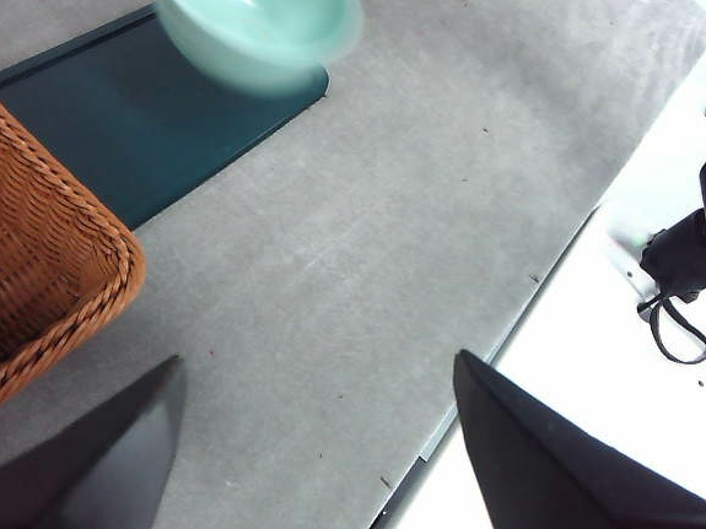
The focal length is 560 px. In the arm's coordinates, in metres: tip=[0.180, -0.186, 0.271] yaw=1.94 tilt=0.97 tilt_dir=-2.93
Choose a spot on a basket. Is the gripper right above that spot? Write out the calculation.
Basket: at (32, 273)
Where the gripper would land: (230, 519)
Error right in the picture ≈ -0.139 m
Error up in the picture ≈ 0.135 m
Picture right, in the arm's axes = (cos(yaw), sin(yaw)) = (cos(1.94), sin(1.94)) = (-0.361, 0.933)
Picture up, in the arm's axes = (-sin(yaw), cos(yaw)) = (-0.933, -0.361)
Move = error right × picture right + error up × picture up = -0.139 × (-0.361, 0.933) + 0.135 × (-0.933, -0.361) = (-0.076, -0.178) m
Target = tip + move = (0.180, -0.186) + (-0.076, -0.178) = (0.104, -0.364) m
Length of the move = √((-0.076)² + (-0.178)²) = 0.194 m
Lined up (within 0.02 m)? 0.194 ≥ 0.02, so no
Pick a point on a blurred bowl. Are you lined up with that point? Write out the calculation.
Blurred bowl: at (253, 7)
Where the gripper would land: (230, 519)
Error right in the picture ≈ -0.021 m, after correcting for the viewing angle (in raw pixels, the point is right of the landing spot)
Error up in the picture ≈ 0.340 m
Picture right, in the arm's axes = (cos(yaw), sin(yaw)) = (cos(1.94), sin(1.94)) = (-0.361, 0.933)
Picture up, in the arm's axes = (-sin(yaw), cos(yaw)) = (-0.933, -0.361)
Move = error right × picture right + error up × picture up = -0.021 × (-0.361, 0.933) + 0.340 × (-0.933, -0.361) = (-0.310, -0.142) m
Target = tip + move = (0.180, -0.186) + (-0.310, -0.142) = (-0.130, -0.328) m
Length of the move = √((-0.310)² + (-0.142)²) = 0.341 m
Lined up (within 0.02 m)? 0.341 ≥ 0.02, so no
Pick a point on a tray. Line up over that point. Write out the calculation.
Tray: at (130, 112)
Where the gripper would land: (230, 519)
Error right in the picture ≈ -0.106 m
Error up in the picture ≈ 0.284 m
Picture right, in the arm's axes = (cos(yaw), sin(yaw)) = (cos(1.94), sin(1.94)) = (-0.361, 0.933)
Picture up, in the arm's axes = (-sin(yaw), cos(yaw)) = (-0.933, -0.361)
Move = error right × picture right + error up × picture up = -0.106 × (-0.361, 0.933) + 0.284 × (-0.933, -0.361) = (-0.227, -0.201) m
Target = tip + move = (0.180, -0.186) + (-0.227, -0.201) = (-0.047, -0.387) m
Length of the move = √((-0.227)² + (-0.201)²) = 0.303 m
Lined up before the move (within 0.02 m)? 0.303 ≥ 0.02, so no
